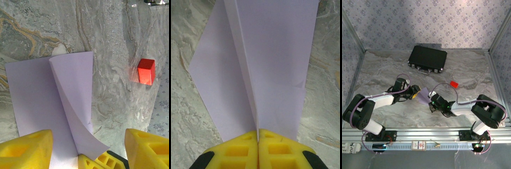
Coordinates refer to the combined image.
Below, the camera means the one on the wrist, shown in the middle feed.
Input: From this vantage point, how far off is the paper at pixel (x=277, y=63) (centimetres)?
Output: About 10.9 cm.
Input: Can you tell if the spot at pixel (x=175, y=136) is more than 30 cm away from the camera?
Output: No.
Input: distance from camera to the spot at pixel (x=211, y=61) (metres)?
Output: The spot at pixel (x=211, y=61) sits about 0.119 m away.
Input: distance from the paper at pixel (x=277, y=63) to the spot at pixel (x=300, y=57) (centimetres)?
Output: I get 1.9 cm.
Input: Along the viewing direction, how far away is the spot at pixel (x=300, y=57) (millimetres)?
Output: About 109 mm from the camera.
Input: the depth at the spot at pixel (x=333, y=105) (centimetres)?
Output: 9.6 cm, roughly.
